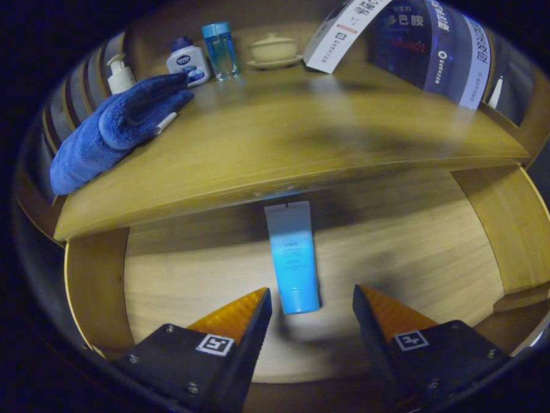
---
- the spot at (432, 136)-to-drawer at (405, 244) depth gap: 7.1 centimeters.
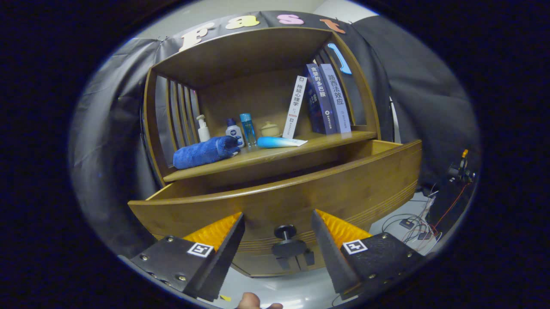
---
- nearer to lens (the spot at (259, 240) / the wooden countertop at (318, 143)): The spot at (259, 240).
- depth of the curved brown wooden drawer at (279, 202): 14.5 centimeters.
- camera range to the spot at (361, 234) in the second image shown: 8.1 centimeters.
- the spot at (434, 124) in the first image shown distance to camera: 10.0 centimeters.
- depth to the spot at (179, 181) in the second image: 28.8 centimeters.
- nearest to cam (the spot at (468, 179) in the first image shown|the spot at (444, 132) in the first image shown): The spot at (444, 132) in the first image shown.
